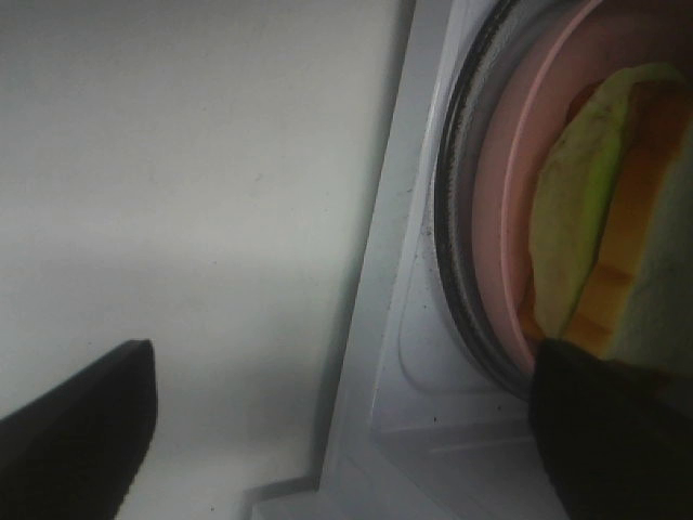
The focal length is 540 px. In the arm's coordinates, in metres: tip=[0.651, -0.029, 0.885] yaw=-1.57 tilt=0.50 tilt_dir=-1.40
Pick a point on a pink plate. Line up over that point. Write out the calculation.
Pink plate: at (604, 37)
Spot straight below the gripper: (188, 230)
Gap right in the image ≈ 0.182 m
Gap up in the image ≈ 0.085 m
Image right, in the arm's axes = (cos(yaw), sin(yaw)) = (cos(-1.57), sin(-1.57)) = (0.001, -1.000)
Image up, in the arm's axes = (-sin(yaw), cos(yaw)) = (1.000, 0.001)
Move = gap right × image right + gap up × image up = 0.182 × (0.001, -1.000) + 0.085 × (1.000, 0.001) = (0.085, -0.182) m
Target = tip + move = (0.651, -0.029) + (0.085, -0.182) = (0.736, -0.211) m
Distance to move = √(0.085² + (-0.182)²) = 0.201 m
Lined up before the move (within 0.02 m)? 0.201 ≥ 0.02, so no
